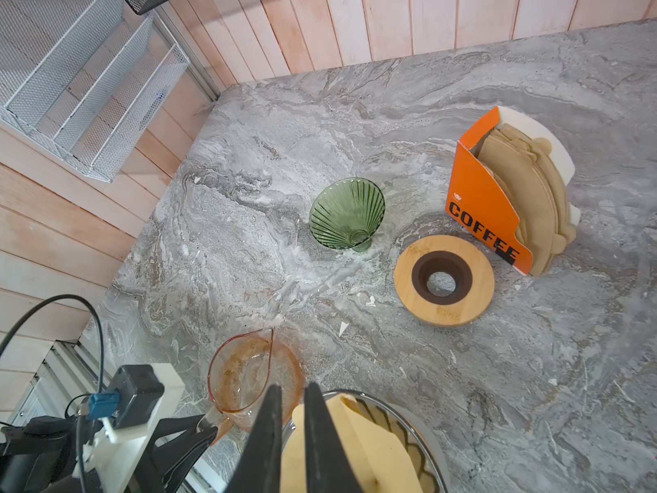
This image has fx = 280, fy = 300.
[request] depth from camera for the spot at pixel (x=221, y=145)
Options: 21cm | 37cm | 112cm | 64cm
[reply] 64cm
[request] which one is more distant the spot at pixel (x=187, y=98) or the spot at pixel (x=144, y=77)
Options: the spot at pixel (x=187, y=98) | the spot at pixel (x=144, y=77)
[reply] the spot at pixel (x=187, y=98)
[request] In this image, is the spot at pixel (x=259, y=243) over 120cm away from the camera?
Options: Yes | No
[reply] No
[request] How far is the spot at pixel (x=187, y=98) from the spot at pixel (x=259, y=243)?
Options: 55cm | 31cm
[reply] 55cm
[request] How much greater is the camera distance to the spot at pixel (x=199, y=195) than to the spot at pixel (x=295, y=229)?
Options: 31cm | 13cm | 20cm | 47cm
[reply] 13cm
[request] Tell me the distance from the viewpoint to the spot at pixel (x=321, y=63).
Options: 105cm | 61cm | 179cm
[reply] 61cm
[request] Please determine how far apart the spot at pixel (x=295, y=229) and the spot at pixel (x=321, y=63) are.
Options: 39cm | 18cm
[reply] 39cm
